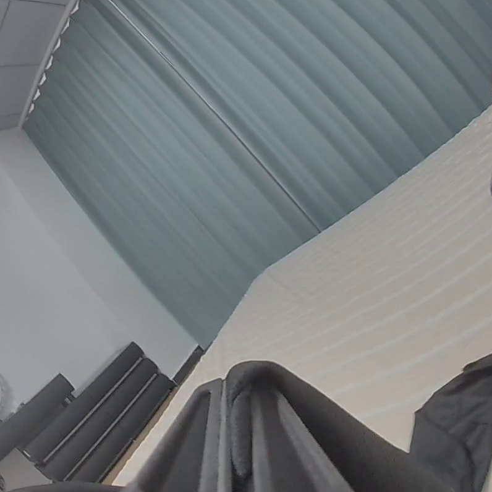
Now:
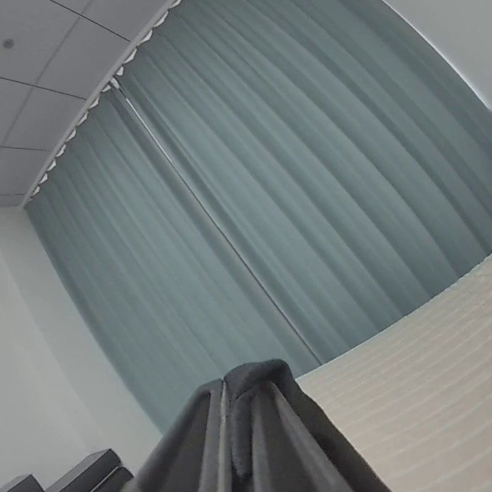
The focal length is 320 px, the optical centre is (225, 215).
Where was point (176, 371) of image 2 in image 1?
[187, 260]
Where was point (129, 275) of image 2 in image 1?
[131, 172]
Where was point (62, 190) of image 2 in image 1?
[56, 102]
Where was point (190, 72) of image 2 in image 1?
out of view
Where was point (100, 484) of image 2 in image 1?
[125, 376]
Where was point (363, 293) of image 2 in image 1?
[360, 161]
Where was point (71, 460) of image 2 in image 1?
[97, 357]
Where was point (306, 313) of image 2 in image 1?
[305, 185]
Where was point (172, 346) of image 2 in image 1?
[180, 235]
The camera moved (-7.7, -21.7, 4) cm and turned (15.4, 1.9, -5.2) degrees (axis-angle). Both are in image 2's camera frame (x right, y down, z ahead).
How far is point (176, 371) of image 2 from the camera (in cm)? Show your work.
Same point in image 1: (187, 260)
Lens distortion: too large to triangulate
Estimated depth ≈ 236.4 cm
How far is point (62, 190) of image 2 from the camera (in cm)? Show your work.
Same point in image 1: (56, 102)
Lens distortion: too large to triangulate
Estimated depth ≈ 274.9 cm
